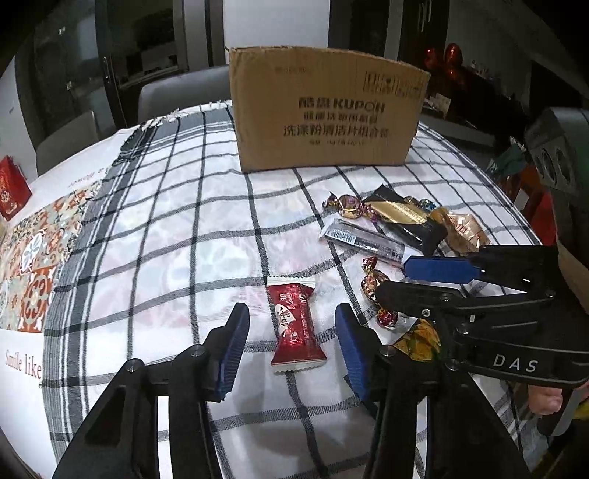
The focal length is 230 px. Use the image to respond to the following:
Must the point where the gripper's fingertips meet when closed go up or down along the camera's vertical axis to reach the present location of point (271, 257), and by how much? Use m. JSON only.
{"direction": "up", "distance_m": 0.029}

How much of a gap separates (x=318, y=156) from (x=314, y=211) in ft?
0.282

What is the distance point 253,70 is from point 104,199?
10.86 inches

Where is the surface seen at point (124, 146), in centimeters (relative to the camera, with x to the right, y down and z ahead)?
(-37.6, -23.3, 36.5)

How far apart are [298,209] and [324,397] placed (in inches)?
6.76

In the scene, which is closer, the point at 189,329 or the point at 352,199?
the point at 189,329

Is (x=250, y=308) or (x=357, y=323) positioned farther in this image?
(x=250, y=308)

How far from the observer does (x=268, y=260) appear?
18.7cm

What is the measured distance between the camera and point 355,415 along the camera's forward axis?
113mm

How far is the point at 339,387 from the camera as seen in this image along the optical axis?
0.125 metres

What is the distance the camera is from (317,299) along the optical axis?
0.545 ft

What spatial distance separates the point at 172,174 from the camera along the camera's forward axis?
0.891 feet

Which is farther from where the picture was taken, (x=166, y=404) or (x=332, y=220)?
(x=332, y=220)

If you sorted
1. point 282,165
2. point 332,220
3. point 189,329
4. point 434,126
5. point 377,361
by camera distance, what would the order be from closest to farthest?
point 377,361 < point 189,329 < point 332,220 < point 282,165 < point 434,126

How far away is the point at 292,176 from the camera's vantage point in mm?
262

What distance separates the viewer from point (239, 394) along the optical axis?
122 mm

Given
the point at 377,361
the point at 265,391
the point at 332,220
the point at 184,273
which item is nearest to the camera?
the point at 377,361

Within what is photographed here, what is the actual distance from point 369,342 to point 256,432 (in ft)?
0.311

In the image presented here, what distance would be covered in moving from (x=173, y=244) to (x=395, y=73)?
0.298 metres

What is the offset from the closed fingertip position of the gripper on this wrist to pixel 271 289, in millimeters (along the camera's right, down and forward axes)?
(-14, -7, 27)

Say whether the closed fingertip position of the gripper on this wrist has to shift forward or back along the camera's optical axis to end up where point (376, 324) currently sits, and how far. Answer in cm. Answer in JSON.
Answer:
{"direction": "forward", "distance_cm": 2.3}

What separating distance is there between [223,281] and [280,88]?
0.190 m

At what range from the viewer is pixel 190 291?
0.548 feet

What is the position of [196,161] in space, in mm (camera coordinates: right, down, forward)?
(-138, -130, 290)

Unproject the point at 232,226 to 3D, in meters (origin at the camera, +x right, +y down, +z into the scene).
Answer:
(-0.057, -0.023, 0.210)

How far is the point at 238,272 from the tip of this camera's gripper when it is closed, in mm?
67

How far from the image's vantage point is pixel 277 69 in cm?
16.5
